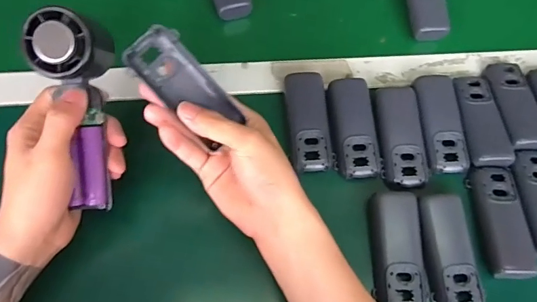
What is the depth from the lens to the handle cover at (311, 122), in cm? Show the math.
Edge pixels: (301, 72), (314, 171)
Real span across the view ≈ 10.2 cm
Apparent span = √((314 - 301)² + (171 - 72)²) = 100 px
Focal length ≈ 420 px
Distance = focal length × real span / apparent span = 420 × 10.2 / 100 = 42.8 cm
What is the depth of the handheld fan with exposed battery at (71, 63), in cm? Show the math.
Edge pixels: (69, 8), (69, 207)
Real span across the view ≈ 16.4 cm
Apparent span = 207 - 8 = 199 px
Distance = focal length × real span / apparent span = 420 × 16.4 / 199 = 34.6 cm
